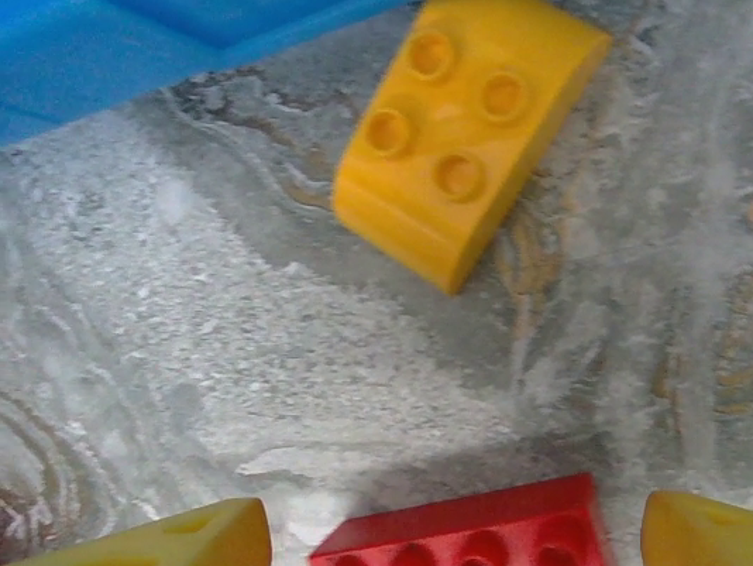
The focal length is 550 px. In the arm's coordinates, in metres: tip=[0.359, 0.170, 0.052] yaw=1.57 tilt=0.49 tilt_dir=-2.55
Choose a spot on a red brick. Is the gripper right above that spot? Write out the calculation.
Red brick: pixel (468, 561)
Where the gripper would land: (499, 460)
Offset right in the image ≈ -0.003 m
Offset up in the image ≈ -0.016 m
Image right, in the arm's axes = (cos(yaw), sin(yaw)) = (cos(1.57), sin(1.57)) = (0.001, 1.000)
Image up, in the arm's axes = (-sin(yaw), cos(yaw)) = (-1.000, 0.001)
Move = offset right · image right + offset up · image up = -0.003 · (0.001, 1.000) + (-0.016) · (-1.000, 0.001) = (0.016, -0.003) m
Goal = tip + move = (0.359, 0.170) + (0.016, -0.003) = (0.375, 0.167) m
Length of the move = √(0.016² + (-0.003)²) = 0.016 m
Lined up (within 0.02 m)? 0.016 < 0.02, so yes
